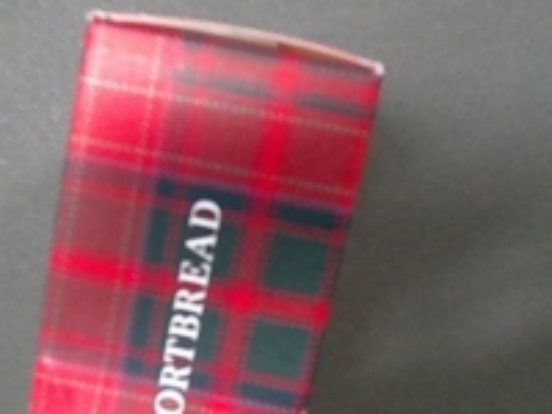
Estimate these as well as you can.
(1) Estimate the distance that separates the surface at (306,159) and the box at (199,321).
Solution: 2.6 cm
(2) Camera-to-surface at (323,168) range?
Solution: 9.8 cm
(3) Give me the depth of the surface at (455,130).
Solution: 19.9 cm
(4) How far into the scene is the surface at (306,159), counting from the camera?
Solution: 9.8 cm
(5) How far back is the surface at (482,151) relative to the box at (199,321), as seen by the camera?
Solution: 10.1 cm
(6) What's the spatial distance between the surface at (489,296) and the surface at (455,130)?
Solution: 4.6 cm
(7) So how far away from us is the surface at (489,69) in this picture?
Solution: 19.7 cm
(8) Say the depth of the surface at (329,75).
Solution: 9.7 cm
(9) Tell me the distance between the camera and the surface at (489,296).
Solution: 20.4 cm
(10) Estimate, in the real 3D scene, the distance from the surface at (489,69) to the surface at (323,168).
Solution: 11.5 cm
